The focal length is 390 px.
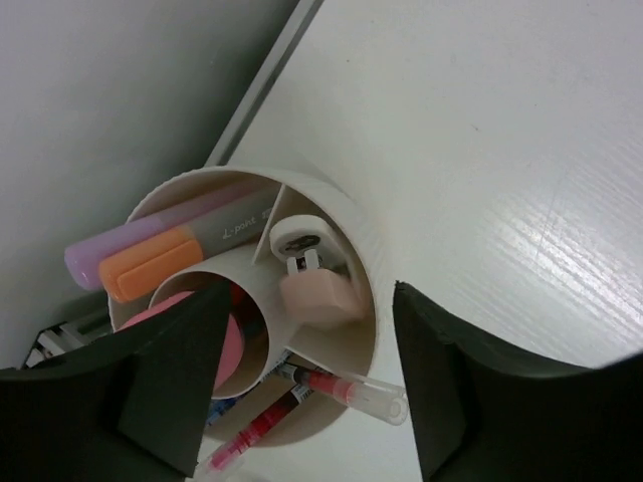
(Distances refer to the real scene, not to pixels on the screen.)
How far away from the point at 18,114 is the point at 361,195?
0.701 ft

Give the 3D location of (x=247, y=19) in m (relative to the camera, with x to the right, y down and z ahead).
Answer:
(-0.067, -0.191, 0.336)

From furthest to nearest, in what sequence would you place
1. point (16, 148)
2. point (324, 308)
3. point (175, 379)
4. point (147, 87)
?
point (147, 87) > point (16, 148) > point (324, 308) > point (175, 379)

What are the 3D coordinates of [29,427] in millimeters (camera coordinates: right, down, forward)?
(-41, 25, 53)

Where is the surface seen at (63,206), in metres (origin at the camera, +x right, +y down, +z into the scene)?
(-0.206, -0.028, 0.307)

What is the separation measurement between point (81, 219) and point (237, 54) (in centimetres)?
19.8

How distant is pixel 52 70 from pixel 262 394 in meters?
0.228

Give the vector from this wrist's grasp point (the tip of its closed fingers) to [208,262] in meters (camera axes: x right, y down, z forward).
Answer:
(-0.047, -0.009, 0.032)

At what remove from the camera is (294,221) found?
0.185m

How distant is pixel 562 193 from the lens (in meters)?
0.236

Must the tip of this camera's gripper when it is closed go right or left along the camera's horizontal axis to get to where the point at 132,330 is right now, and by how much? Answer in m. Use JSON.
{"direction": "left", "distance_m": 0.041}

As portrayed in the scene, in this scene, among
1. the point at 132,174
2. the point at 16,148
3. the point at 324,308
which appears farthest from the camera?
the point at 132,174

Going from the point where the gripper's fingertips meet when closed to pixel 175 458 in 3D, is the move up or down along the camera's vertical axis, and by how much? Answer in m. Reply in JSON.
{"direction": "down", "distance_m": 0.036}

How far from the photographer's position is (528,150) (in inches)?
9.33

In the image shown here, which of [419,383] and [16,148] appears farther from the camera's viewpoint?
[16,148]

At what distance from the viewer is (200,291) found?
0.133 metres

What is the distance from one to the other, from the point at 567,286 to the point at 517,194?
66 mm

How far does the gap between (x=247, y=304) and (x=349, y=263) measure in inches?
2.04

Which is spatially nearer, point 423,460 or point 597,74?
point 423,460

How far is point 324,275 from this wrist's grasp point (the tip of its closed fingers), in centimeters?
3.2

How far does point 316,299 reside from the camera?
7.22 inches

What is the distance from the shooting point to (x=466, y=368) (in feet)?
0.236

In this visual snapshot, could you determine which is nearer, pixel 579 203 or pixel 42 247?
pixel 579 203

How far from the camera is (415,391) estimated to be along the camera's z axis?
112 mm

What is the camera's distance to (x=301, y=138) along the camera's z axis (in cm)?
27.0

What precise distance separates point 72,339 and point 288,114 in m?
0.295

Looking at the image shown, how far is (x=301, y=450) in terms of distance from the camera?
1.016 ft
